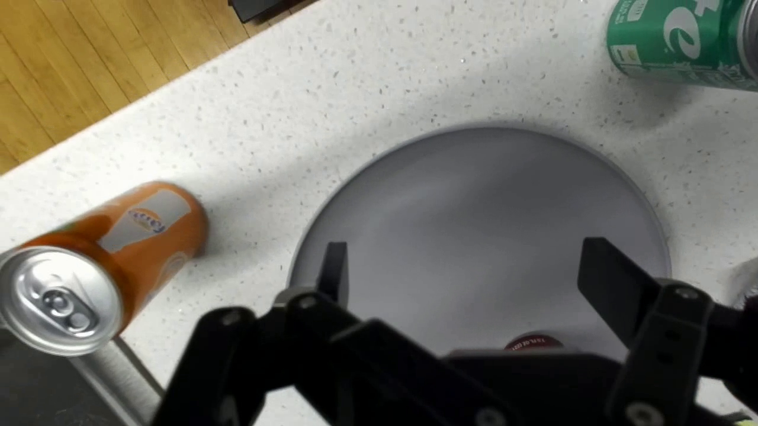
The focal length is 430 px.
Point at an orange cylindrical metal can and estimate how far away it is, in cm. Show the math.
Position in the image: (127, 248)
Opposite edges: (78, 216), (130, 322)
Size in pixels = sqrt((130 - 78)^2 + (322 - 216)^2) = 118 px
Real size: about 5.7 cm
Depth = focal length * real size / size in pixels = 430 * 5.7 / 118 = 20.8 cm
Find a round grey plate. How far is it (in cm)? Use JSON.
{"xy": [473, 194], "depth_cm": 28.4}
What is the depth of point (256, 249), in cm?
29.6
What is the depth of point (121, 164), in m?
0.28
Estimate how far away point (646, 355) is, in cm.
8.2
